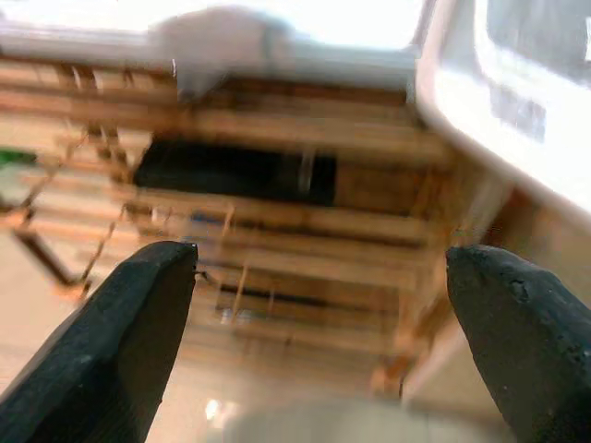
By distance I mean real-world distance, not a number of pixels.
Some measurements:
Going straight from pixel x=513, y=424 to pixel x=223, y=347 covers 86.4 centimeters.
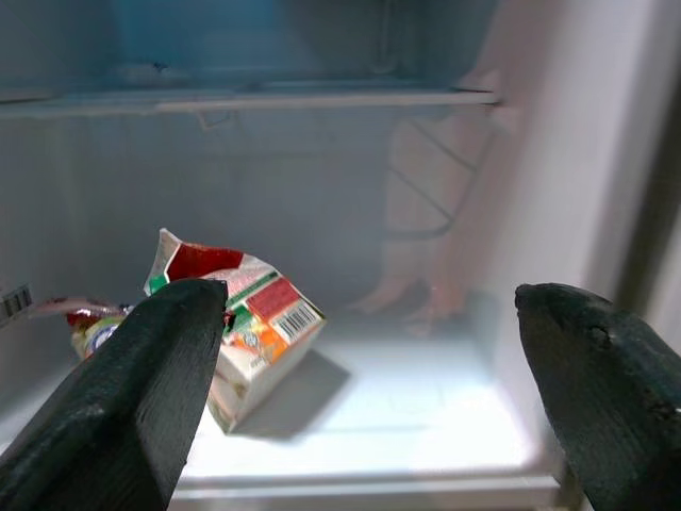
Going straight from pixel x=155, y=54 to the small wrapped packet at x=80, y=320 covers 31.8 centimeters.
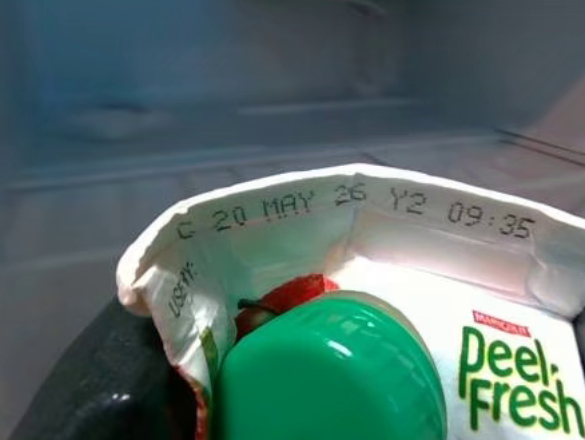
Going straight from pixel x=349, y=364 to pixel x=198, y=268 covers 2.5 centimeters.
